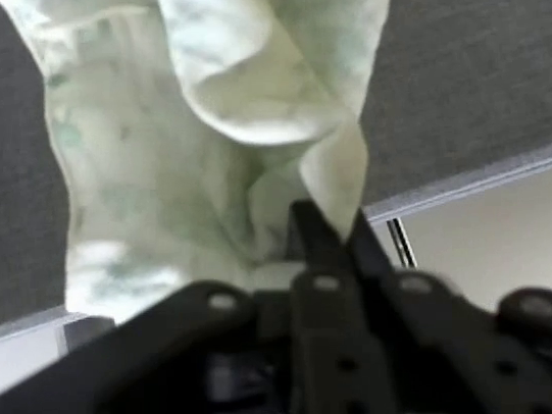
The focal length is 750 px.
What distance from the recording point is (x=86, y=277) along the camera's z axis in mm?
180

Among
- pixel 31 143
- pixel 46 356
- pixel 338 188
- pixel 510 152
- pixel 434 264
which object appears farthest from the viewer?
pixel 46 356

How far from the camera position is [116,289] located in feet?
0.586

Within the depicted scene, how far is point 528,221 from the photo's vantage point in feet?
2.698

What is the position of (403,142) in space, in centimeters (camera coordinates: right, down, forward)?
(8.6, -4.5, 52.2)

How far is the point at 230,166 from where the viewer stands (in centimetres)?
18.4

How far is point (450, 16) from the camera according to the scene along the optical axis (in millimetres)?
536

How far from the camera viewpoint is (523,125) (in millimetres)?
511

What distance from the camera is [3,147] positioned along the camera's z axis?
22.80 inches

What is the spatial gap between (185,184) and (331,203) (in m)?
0.039

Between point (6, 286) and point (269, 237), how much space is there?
1.402ft

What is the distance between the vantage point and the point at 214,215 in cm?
18.2

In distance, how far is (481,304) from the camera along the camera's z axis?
2.641ft

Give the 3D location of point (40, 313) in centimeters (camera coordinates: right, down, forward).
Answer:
(-17.4, 7.9, 54.2)

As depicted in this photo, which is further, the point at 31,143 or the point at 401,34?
the point at 31,143

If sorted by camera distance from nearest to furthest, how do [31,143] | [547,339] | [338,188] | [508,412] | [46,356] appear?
[508,412] < [547,339] < [338,188] < [31,143] < [46,356]

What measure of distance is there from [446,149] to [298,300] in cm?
41.0

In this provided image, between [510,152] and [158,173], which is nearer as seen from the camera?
[158,173]

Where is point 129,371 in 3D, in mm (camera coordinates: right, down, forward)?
(-20, 22, 102)

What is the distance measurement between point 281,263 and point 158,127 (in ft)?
0.149

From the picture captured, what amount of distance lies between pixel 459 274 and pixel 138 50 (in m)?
0.676

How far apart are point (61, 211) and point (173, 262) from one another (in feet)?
1.324

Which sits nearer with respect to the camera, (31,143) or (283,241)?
(283,241)
